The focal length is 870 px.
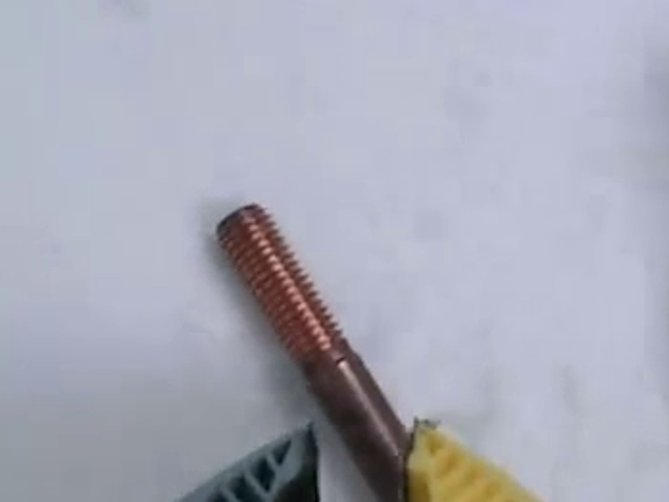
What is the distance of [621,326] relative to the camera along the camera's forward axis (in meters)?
0.161

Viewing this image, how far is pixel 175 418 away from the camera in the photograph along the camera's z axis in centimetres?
15.0

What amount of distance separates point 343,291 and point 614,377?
53 mm

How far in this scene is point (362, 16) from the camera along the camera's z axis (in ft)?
0.545

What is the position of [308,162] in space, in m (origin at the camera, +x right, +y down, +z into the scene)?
(-0.005, -0.016, 0.159)

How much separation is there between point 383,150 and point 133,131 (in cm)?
4.5

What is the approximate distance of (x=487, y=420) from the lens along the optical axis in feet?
0.506

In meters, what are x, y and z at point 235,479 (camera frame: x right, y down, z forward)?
(-0.013, 0.029, 0.110)

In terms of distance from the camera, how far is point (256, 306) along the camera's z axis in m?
0.155

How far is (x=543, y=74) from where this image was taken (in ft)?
0.550

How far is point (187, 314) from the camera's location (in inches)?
6.05

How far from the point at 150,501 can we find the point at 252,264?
0.143 feet

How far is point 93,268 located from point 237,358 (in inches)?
1.17

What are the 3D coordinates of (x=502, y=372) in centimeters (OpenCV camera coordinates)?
(3.1, 2.2, 15.6)

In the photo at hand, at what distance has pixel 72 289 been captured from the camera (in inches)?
6.00

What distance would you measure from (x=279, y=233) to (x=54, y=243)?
3.9cm

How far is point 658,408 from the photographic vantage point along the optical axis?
0.522 ft
